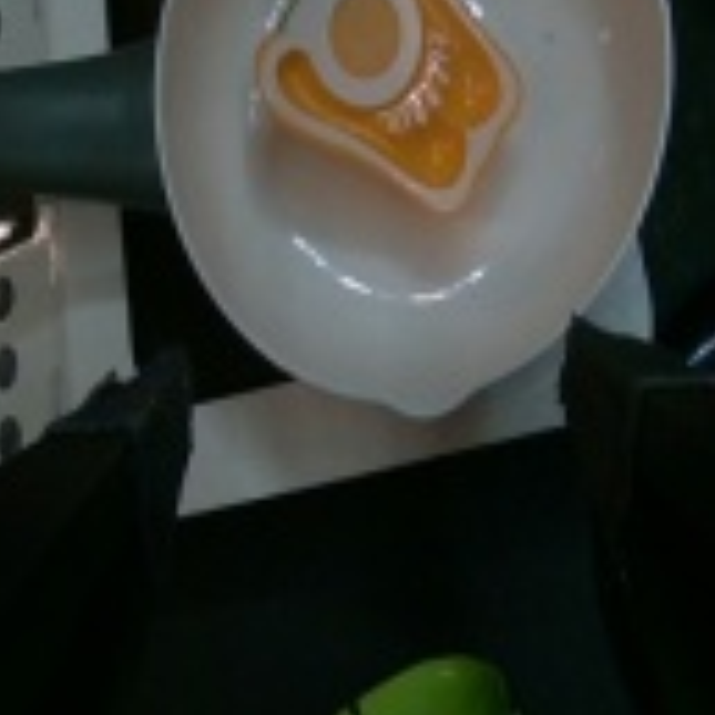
how far away is pixel (252, 340) from the camera in this shot
Round it.
Answer:
Around 19 cm.
What's the camera depth reading for pixel (418, 501)? Round it.
Answer:
Depth: 25 cm.
Please give distance of pixel (363, 424) from pixel (695, 169). Round it.
Answer:
approx 12 cm
